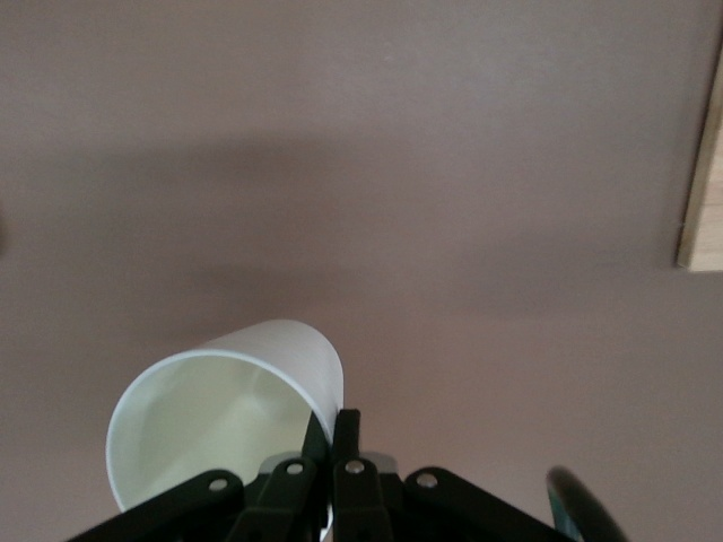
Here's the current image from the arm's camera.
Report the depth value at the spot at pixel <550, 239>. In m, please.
0.356 meters

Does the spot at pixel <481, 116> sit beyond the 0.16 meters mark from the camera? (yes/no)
yes

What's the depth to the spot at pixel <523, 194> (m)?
0.344 meters

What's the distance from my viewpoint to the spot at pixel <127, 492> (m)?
0.148 meters

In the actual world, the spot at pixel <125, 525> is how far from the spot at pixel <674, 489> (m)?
0.538 meters

